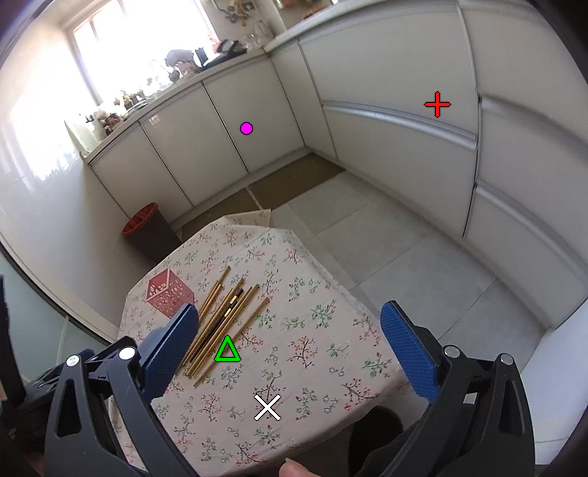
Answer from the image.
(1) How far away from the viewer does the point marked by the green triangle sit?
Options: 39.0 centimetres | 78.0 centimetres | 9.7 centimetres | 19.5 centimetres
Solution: 39.0 centimetres
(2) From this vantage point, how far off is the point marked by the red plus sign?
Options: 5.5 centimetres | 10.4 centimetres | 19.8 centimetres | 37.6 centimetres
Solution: 37.6 centimetres
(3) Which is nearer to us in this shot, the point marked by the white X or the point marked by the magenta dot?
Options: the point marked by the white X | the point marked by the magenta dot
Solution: the point marked by the white X
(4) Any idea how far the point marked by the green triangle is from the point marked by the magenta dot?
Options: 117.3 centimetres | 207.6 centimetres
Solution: 117.3 centimetres
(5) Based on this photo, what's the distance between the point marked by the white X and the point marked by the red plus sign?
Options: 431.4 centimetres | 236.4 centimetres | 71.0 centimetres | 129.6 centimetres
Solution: 71.0 centimetres
